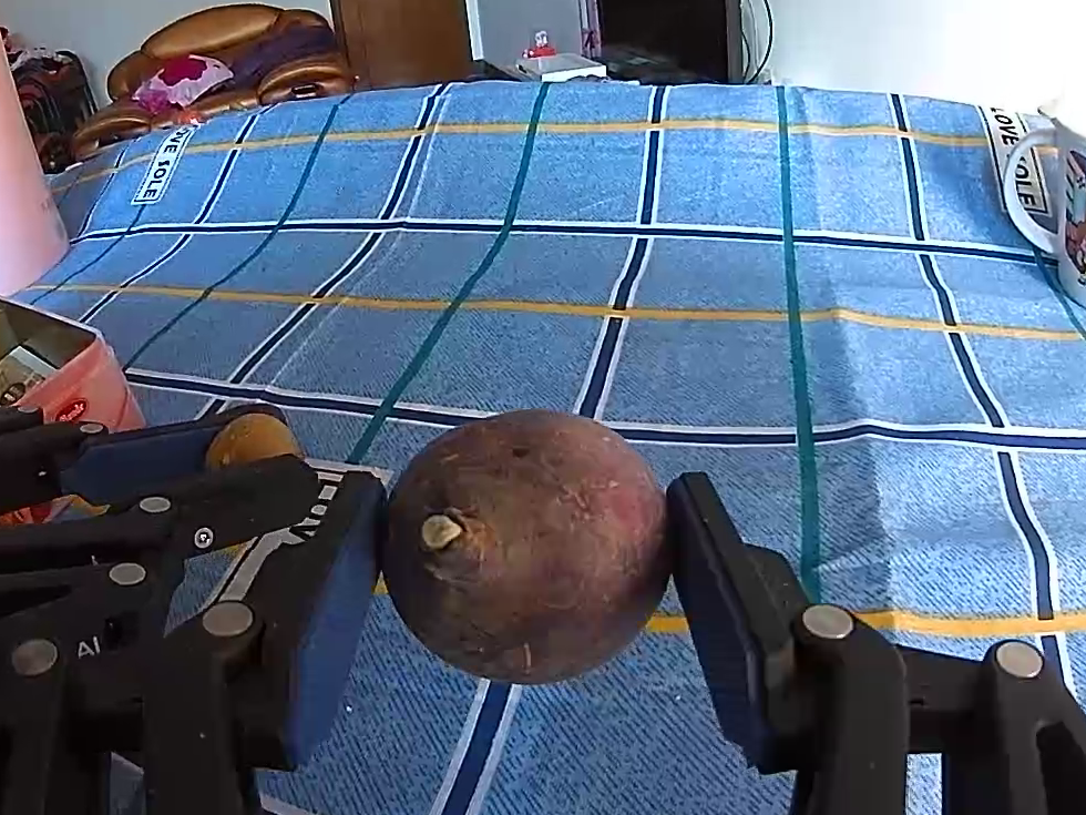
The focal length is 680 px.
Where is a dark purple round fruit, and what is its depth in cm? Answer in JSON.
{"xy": [528, 544], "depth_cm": 9.5}
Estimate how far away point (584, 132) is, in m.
0.410
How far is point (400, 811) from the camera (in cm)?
12.7
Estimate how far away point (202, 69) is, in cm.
313.8
